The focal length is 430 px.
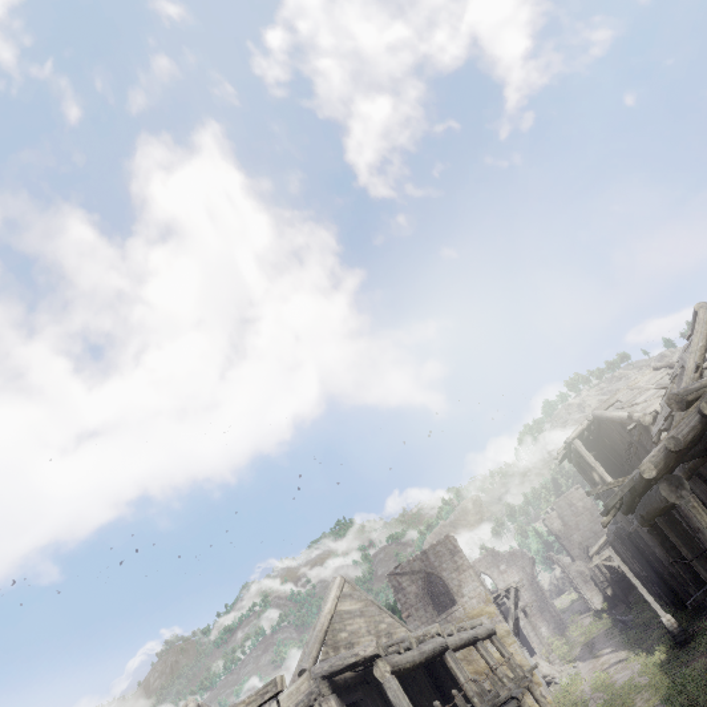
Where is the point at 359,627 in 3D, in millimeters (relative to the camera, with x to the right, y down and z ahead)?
(285, 10792, 16733)

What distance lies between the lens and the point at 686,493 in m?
8.31

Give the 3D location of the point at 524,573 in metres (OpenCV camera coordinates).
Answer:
(20.32, 26.05, 49.45)

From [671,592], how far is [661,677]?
37.5 ft

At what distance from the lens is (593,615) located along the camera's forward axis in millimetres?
39561

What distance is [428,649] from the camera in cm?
1429

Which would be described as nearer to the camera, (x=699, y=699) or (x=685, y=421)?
(x=685, y=421)

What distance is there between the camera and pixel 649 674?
18374 mm

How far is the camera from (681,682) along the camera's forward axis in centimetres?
1392

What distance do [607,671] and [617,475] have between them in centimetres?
1121

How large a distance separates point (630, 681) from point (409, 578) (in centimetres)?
1528

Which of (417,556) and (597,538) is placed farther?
(597,538)

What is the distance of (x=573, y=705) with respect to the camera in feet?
72.8

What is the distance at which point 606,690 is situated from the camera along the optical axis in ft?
66.6

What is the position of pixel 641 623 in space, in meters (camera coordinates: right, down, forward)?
(20.33, 19.07, 29.08)

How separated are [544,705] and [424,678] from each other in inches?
231

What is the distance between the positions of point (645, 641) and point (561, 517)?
89.9 feet

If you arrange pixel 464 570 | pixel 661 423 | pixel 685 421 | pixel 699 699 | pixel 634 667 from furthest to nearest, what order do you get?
pixel 464 570 → pixel 634 667 → pixel 661 423 → pixel 699 699 → pixel 685 421

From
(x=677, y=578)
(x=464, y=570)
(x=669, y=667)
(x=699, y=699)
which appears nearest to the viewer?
(x=699, y=699)

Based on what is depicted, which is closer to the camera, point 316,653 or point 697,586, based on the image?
point 697,586

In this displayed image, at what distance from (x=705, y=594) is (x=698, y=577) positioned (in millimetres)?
799

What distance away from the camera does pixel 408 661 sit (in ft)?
42.6

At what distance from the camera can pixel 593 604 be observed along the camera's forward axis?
4514cm
